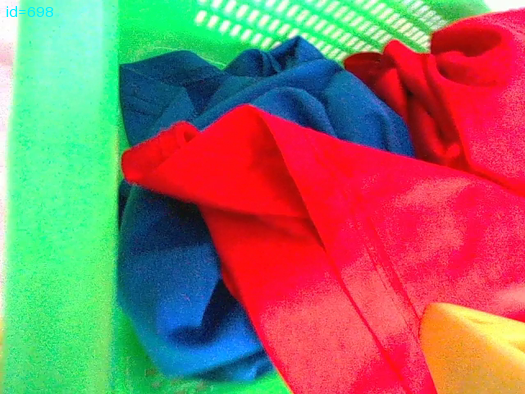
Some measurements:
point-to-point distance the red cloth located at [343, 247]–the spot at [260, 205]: 3.5 cm
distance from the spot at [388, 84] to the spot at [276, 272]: 12.0 cm
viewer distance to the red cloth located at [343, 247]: 12.1 cm
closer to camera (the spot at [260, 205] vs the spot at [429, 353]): The spot at [429, 353]
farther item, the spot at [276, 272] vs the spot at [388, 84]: The spot at [388, 84]
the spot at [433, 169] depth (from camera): 13.7 cm
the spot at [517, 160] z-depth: 14.6 cm
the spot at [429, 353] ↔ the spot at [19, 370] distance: 10.1 cm
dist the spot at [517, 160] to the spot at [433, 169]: 4.5 cm
